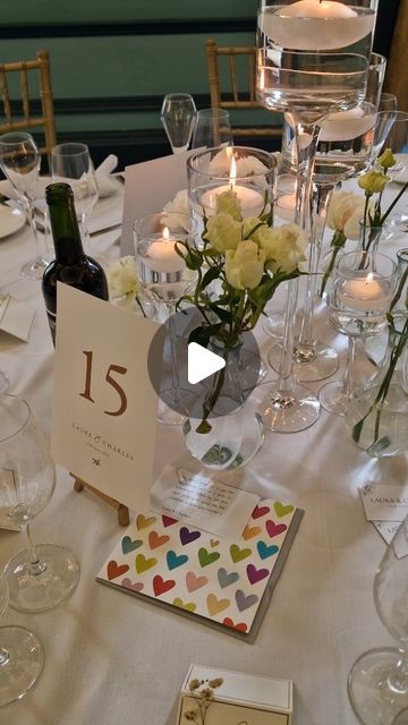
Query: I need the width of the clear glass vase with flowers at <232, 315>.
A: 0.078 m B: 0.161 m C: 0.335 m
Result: A
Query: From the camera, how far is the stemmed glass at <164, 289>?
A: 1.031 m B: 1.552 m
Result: A
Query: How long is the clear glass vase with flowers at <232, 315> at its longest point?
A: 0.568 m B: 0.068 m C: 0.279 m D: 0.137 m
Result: C
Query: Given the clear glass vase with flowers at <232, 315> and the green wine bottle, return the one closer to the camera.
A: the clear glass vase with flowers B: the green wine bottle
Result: A
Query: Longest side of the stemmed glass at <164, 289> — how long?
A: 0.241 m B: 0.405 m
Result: A
